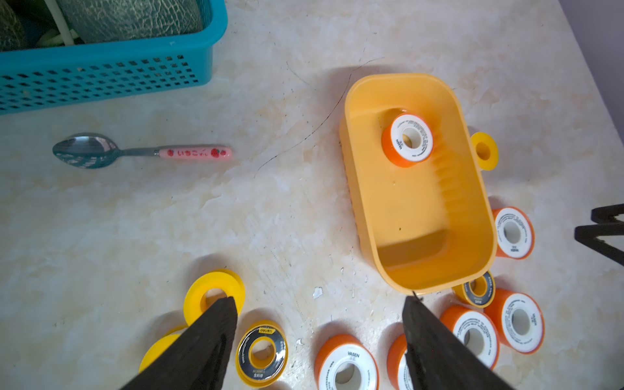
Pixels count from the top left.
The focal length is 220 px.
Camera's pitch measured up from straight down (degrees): 14
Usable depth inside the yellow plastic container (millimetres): 61
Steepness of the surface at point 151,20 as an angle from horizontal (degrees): 58
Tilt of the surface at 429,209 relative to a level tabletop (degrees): 1
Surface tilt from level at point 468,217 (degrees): 85
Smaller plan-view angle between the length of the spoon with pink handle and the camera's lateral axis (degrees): 2
